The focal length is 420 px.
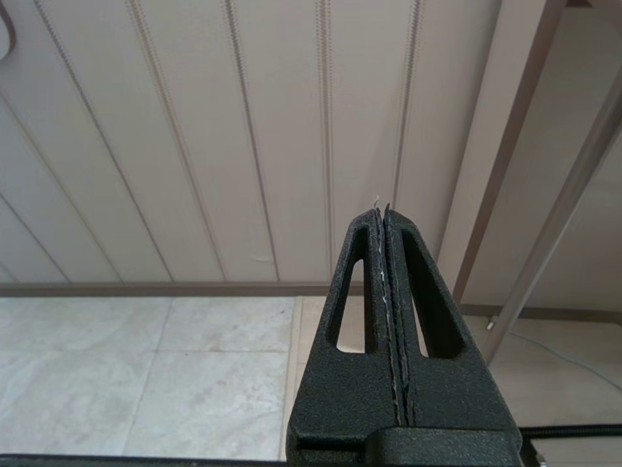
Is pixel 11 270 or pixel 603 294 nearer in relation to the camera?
pixel 603 294

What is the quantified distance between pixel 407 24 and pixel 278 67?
0.194 meters

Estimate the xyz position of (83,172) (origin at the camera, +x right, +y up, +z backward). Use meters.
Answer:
(-0.409, 0.109, -0.801)

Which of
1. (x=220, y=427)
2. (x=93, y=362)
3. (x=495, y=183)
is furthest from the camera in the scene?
(x=93, y=362)

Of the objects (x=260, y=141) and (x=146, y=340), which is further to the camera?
(x=146, y=340)

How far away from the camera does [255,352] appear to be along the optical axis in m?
0.938

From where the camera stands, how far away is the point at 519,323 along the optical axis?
0.944m

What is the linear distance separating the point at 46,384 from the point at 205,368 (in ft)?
1.099

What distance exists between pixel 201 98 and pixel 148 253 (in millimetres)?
420

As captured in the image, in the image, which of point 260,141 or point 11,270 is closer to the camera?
point 260,141

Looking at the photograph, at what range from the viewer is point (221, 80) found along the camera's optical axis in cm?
65.4

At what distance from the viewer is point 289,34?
0.597 meters

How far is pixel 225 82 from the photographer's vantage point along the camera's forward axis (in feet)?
2.156

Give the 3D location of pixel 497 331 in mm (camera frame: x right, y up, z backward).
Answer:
(243, -128, -532)

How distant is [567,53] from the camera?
0.550 m

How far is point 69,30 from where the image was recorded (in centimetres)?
61.3

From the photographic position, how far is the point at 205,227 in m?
0.892

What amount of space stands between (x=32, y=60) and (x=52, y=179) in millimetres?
236

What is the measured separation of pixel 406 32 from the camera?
58.3 centimetres

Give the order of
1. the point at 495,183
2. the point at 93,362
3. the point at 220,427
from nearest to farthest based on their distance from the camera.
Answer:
the point at 495,183
the point at 220,427
the point at 93,362

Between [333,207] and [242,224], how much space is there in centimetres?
19.2

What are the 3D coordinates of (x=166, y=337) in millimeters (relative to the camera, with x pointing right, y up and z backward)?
(-324, -235, -977)

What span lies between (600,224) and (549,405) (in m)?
0.374
